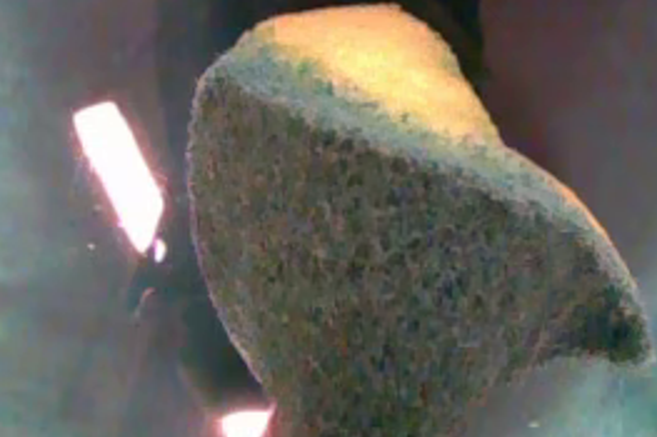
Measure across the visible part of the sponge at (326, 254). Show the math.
Physical span ≈ 4.1 cm
Edges: (195, 101), (464, 416)
Apparent span = √((464 - 195)² + (416 - 101)²) = 414 px
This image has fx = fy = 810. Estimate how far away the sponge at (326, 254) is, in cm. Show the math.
Distance from the camera = focal length · physical span / apparent span = 810 · 4.1 / 414 = 8.0 cm
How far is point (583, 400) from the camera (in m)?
0.155
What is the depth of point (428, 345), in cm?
7.5
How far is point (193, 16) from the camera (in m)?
0.123
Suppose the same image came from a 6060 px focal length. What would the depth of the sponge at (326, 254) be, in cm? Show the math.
Distance from the camera = focal length · physical span / apparent span = 6060 · 4.1 / 414 = 60.0 cm
